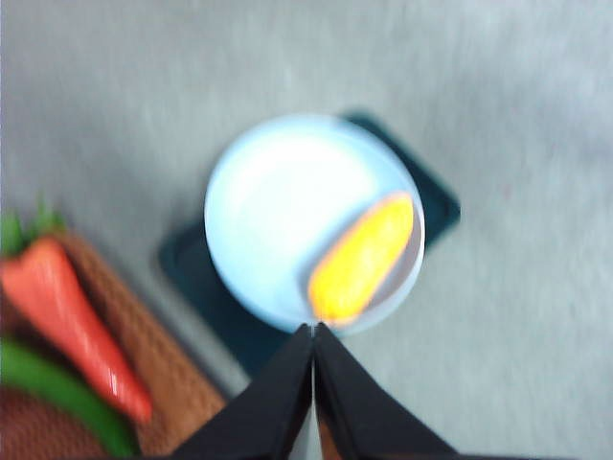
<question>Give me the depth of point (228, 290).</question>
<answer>approximately 38.8 cm</answer>
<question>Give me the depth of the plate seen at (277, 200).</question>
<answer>approximately 43.0 cm</answer>
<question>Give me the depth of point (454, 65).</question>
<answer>approximately 54.2 cm</answer>
